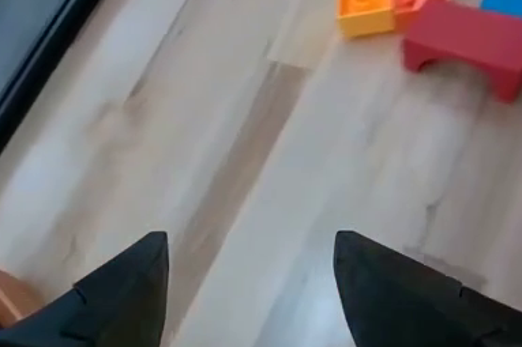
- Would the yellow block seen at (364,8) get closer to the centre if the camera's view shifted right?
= yes
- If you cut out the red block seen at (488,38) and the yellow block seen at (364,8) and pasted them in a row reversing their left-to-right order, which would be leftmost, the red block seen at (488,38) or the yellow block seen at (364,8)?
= the red block
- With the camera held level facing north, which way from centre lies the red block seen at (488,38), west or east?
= east
